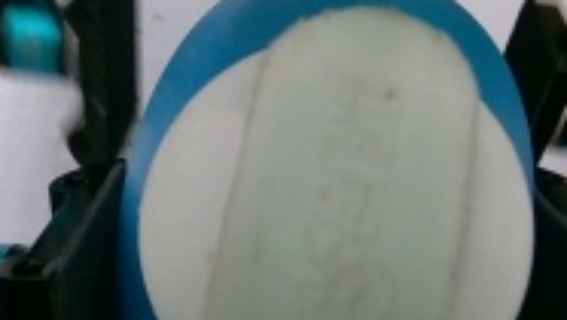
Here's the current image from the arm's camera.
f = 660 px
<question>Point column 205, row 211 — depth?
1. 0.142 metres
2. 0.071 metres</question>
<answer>2.</answer>
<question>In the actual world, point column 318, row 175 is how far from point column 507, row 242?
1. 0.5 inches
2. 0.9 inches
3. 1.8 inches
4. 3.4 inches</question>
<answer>2.</answer>
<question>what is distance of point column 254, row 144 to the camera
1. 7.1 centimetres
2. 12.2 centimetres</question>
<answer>1.</answer>
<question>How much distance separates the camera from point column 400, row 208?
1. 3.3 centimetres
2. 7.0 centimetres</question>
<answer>2.</answer>
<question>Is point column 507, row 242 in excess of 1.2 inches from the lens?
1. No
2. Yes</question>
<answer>2.</answer>
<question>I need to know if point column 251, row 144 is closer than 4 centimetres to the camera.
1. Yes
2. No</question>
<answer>2.</answer>
